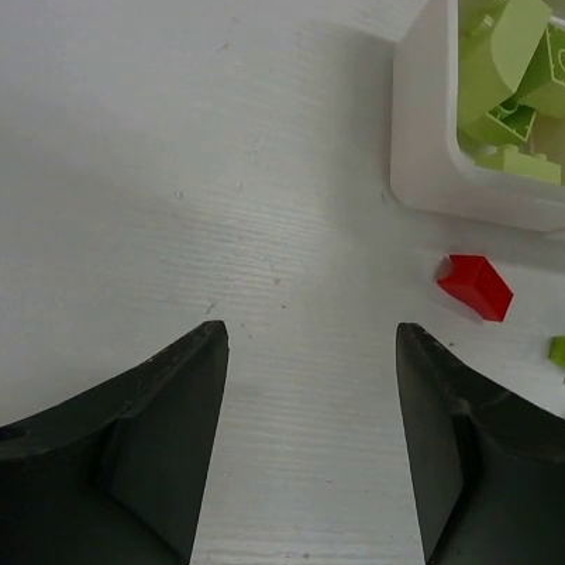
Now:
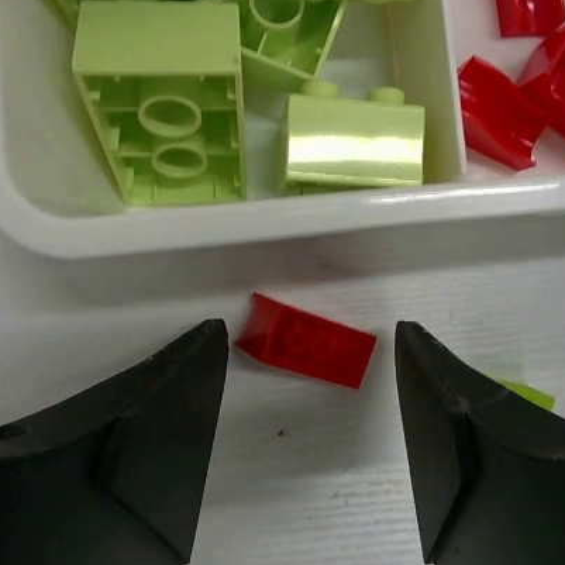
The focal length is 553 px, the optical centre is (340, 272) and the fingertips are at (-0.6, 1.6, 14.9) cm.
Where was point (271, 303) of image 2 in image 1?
[474, 258]
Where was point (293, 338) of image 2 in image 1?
[484, 281]
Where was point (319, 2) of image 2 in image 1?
[523, 105]
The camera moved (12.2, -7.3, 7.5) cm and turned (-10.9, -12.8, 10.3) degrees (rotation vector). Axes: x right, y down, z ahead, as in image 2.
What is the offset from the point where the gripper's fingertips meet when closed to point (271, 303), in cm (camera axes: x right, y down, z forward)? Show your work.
Same point in image 1: (474, 258)
Lens distortion: small
Corrected for the turn = (474, 258) rotated by (10.9, 12.8, -10.3) degrees = (605, 106)
Shift in x = 605 - 271 = 334 px
Pixels from centre = 605 - 340 = 265 px
Depth = (focal length × move right - pixels from centre × move ahead) / shift = (553 × 12.2 - 265 × 7.5) / 334 = (6746.6 - 1987.5) / 334 = 4759.1 / 334 = 14.2 cm
Right of the camera = (x - centre x) × depth / focal length = (271 - 340) × 14.2 / 553 = -1.8 cm
Down from the camera = (y - centre y) × depth / focal length = (303 - 272) × 14.2 / 553 = 0.8 cm
From the fingertips = (right, down, depth) - fingertips = (-1.8, 0.8, 14.2) - (-0.6, 1.6, 14.9) = (-1.2, -0.8, -0.7) cm
Would closing now pinch that exact spot? maybe
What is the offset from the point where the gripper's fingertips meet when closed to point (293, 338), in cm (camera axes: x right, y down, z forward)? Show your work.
Same point in image 1: (484, 281)
Lens distortion: small
Corrected for the turn = (484, 281) rotated by (10.9, 12.8, -10.3) degrees = (620, 130)
Shift in x = 620 - 293 = 327 px
Pixels from centre = 620 - 340 = 280 px
Depth = (focal length × move right - pixels from centre × move ahead) / shift = (553 × 12.2 - 280 × 7.5) / 327 = (6746.6 - 2100) / 327 = 4646.6 / 327 = 14.2 cm
Right of the camera = (x - centre x) × depth / focal length = (293 - 340) × 14.2 / 553 = -1.2 cm
Down from the camera = (y - centre y) × depth / focal length = (338 - 272) × 14.2 / 553 = 1.7 cm
From the fingertips = (right, down, depth) - fingertips = (-1.2, 1.7, 14.2) - (-0.6, 1.6, 14.9) = (-0.6, 0.1, -0.7) cm
Would closing now pinch that exact spot? yes
